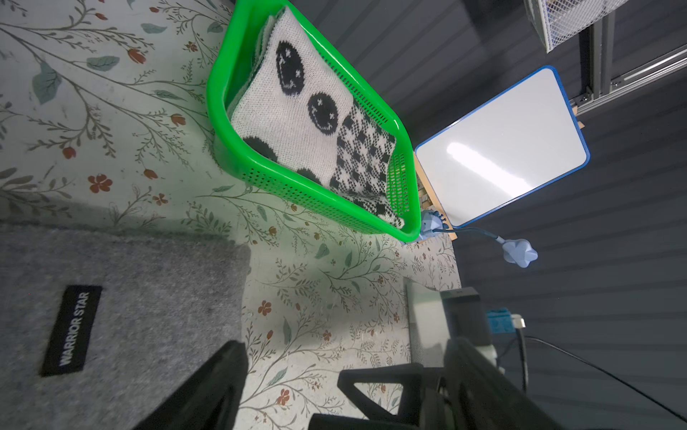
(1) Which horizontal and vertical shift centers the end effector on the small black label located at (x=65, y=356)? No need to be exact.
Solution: left by 7 inches and down by 2 inches
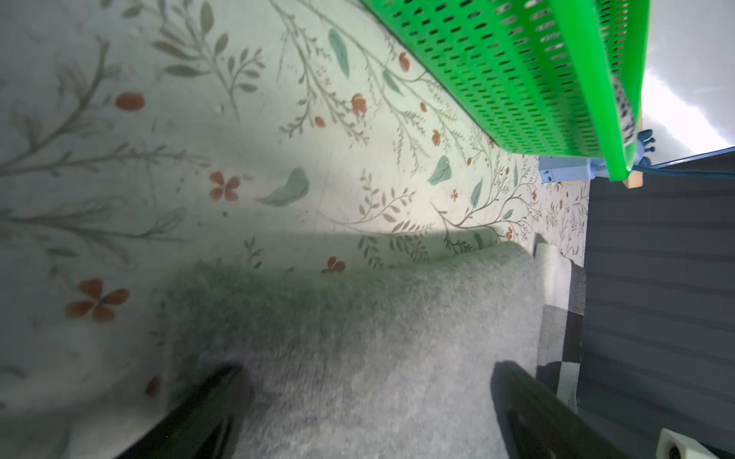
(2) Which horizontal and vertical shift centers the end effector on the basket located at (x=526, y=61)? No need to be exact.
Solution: right by 3 inches and up by 4 inches
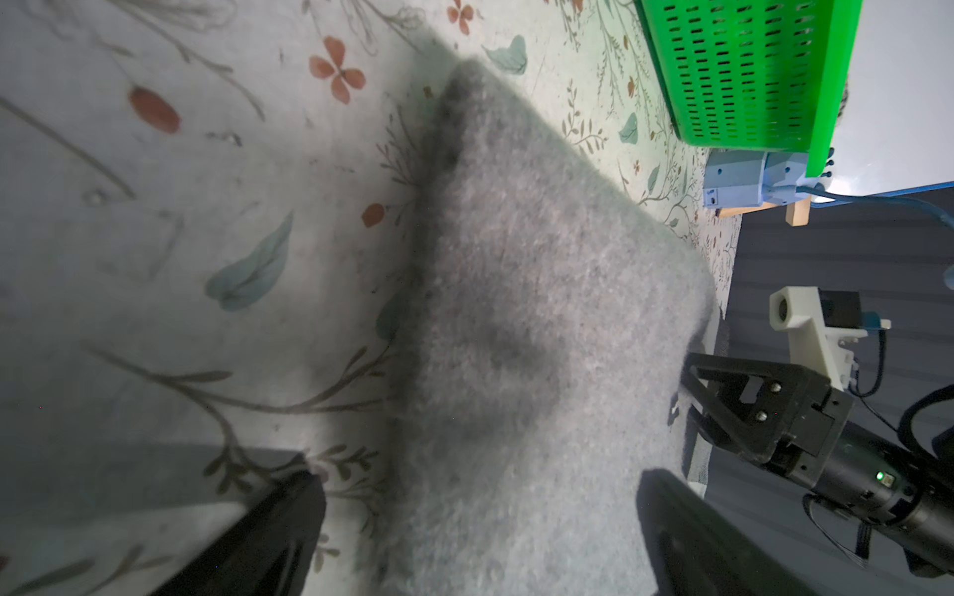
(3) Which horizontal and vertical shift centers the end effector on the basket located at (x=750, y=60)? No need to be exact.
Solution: right by 7 inches and up by 5 inches
